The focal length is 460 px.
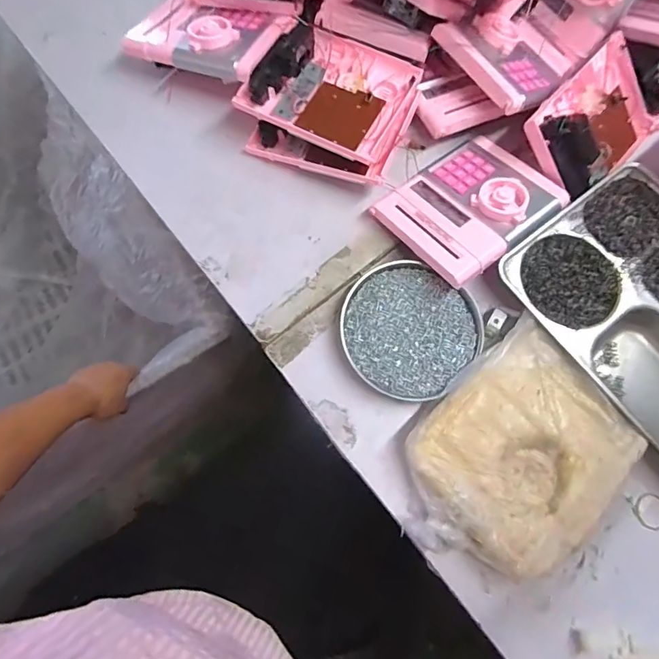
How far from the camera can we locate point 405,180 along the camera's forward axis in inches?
19.08

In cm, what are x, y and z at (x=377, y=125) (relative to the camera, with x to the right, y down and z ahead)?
(5.1, -21.5, 45.8)

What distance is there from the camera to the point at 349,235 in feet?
1.590

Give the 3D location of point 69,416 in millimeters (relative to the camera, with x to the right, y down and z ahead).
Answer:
(-292, 94, 542)

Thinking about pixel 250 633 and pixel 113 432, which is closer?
pixel 250 633

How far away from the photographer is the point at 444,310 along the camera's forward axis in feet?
1.515

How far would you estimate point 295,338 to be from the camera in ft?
1.536

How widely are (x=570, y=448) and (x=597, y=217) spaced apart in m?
0.233

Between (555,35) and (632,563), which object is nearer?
(632,563)

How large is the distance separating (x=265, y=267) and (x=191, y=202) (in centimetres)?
11.9

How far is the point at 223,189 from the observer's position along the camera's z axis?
0.512m

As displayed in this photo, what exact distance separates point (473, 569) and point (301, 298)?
28.8 centimetres

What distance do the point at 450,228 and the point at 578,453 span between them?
23.4cm

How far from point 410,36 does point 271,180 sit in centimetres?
23.0

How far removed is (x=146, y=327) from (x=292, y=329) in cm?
73.7

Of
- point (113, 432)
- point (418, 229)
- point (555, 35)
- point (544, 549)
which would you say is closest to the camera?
point (544, 549)

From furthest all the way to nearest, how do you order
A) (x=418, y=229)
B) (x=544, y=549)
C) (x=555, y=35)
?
(x=555, y=35) → (x=418, y=229) → (x=544, y=549)

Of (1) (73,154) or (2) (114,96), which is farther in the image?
(1) (73,154)

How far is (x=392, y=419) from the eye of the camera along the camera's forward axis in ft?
1.497

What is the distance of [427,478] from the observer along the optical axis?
0.409m

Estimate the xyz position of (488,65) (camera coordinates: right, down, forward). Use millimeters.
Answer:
(164, -272, 440)

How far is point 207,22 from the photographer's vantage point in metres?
0.474

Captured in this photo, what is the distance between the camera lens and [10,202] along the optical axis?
3.711ft
